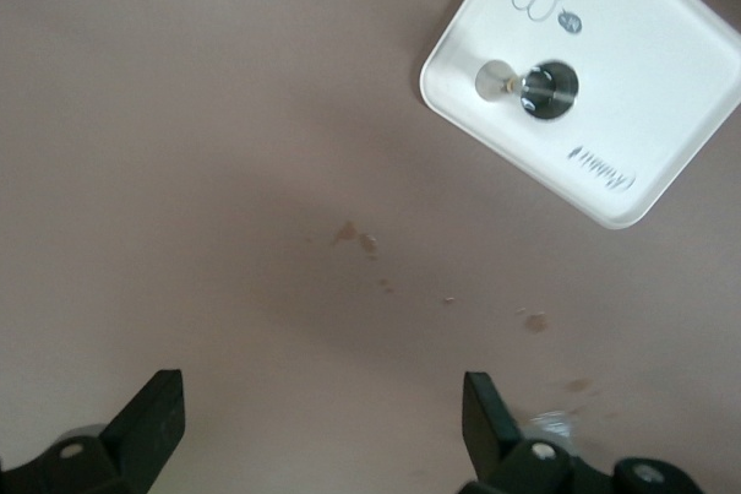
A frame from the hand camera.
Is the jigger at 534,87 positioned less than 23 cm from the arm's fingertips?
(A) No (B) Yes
(A)
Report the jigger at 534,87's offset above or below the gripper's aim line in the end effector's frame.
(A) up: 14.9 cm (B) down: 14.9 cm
(A)
